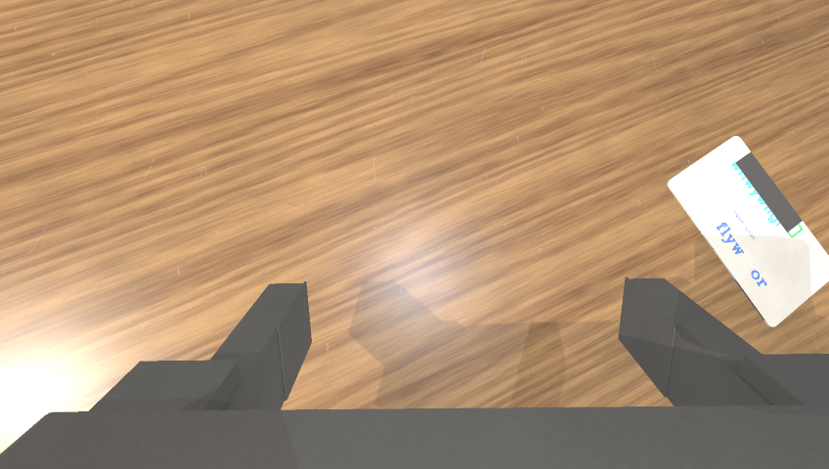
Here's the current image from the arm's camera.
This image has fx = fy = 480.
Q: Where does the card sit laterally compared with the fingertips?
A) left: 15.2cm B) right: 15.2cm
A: B) right: 15.2cm
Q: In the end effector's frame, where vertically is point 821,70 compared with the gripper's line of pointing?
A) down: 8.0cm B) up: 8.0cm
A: B) up: 8.0cm
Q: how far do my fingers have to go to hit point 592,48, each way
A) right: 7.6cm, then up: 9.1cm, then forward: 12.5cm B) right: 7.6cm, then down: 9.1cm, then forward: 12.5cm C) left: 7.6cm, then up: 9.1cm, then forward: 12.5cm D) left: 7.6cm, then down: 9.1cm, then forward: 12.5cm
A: A) right: 7.6cm, then up: 9.1cm, then forward: 12.5cm
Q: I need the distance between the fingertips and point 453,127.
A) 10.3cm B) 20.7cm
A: A) 10.3cm
